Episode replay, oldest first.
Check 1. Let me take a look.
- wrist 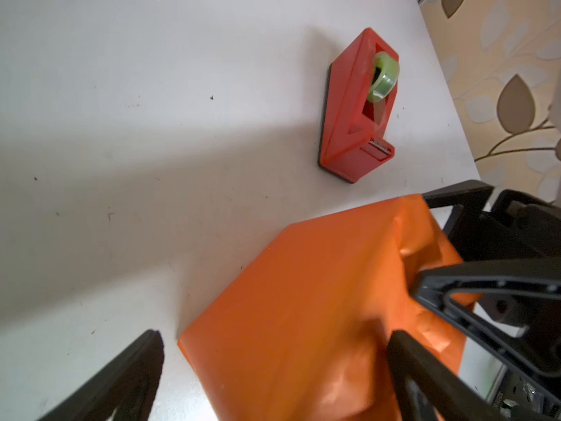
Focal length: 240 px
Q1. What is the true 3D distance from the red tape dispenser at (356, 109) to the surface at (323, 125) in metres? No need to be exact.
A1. 0.05m

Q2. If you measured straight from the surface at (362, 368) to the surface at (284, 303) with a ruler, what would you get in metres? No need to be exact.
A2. 0.05m

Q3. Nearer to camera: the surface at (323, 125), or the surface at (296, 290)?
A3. The surface at (296, 290)

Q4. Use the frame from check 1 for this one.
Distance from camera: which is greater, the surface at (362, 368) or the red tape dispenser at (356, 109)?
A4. The red tape dispenser at (356, 109)

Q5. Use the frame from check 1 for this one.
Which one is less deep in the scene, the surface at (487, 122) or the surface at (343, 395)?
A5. The surface at (343, 395)

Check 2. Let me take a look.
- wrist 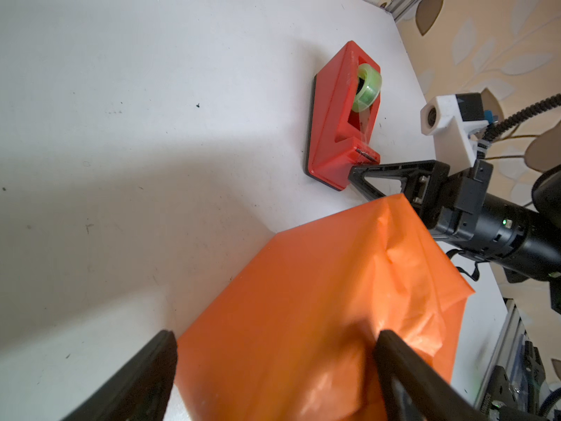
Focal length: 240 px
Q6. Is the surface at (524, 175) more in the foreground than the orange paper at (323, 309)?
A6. No

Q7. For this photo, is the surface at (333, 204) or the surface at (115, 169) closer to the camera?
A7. The surface at (115, 169)

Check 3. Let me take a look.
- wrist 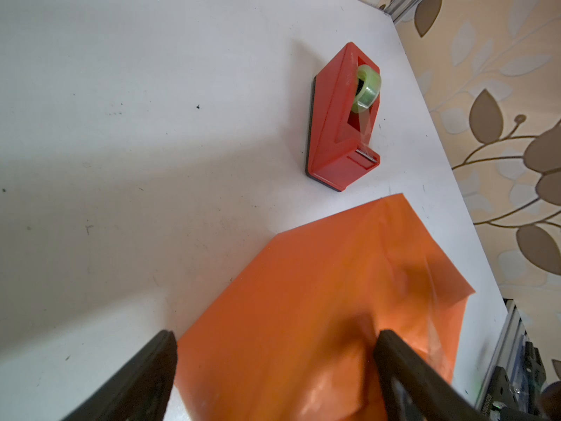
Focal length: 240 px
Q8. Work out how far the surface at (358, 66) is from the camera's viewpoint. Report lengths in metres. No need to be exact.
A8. 0.28m

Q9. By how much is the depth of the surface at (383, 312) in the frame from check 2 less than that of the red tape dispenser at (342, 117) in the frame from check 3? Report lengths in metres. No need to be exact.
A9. 0.16m

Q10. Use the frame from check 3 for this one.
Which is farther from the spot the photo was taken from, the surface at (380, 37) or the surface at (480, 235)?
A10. The surface at (480, 235)

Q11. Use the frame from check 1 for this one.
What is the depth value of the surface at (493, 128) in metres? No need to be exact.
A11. 0.54m

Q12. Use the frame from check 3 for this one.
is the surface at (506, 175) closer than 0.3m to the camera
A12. No

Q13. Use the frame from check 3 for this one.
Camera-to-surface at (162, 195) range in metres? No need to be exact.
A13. 0.19m

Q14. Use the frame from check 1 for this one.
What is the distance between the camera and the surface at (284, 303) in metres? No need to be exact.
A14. 0.13m

